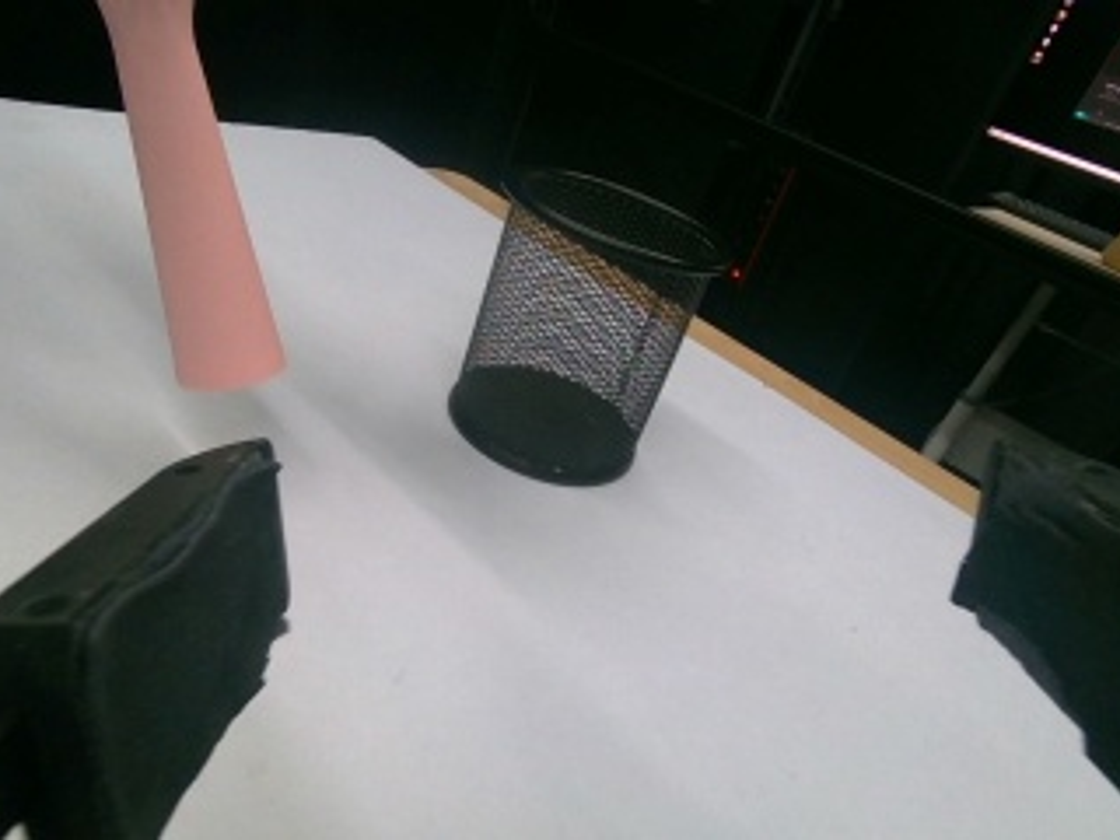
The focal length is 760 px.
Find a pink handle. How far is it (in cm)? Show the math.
Pixel: (222, 323)
Edges: (144, 200), (233, 181)
Size in the image = √((233 - 144)² + (200 - 181)²) = 91 px
Physical size ≈ 2.3 cm
Depth = focal length × physical size / size in the image = 760 × 2.3 / 91 = 19.2 cm
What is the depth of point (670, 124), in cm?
158.3
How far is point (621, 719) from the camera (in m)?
0.212
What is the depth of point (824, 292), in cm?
173.9
